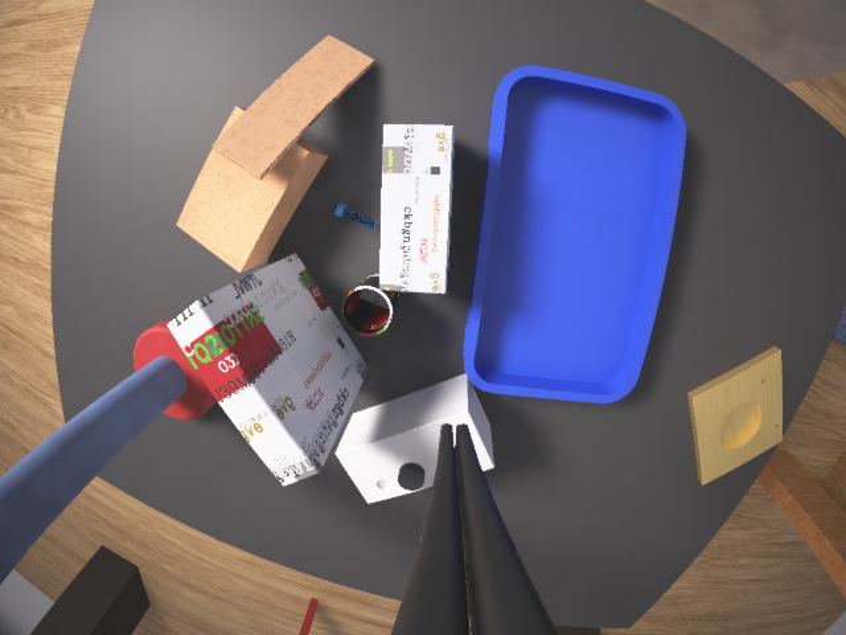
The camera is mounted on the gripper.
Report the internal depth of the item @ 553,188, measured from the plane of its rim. ~2 cm.
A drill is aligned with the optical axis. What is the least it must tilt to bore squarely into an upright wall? ~72°.
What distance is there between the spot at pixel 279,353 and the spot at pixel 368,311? ~9 cm.
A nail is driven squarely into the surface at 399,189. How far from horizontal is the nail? ~90°.
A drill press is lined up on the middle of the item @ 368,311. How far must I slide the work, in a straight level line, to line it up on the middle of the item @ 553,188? ~14 cm.
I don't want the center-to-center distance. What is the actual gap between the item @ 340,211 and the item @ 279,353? ~4 cm.
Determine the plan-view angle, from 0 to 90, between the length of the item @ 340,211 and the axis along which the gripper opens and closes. ~23°.
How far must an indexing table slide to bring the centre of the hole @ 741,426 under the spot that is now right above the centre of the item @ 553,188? ~24 cm.
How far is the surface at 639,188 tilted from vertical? ~90°.
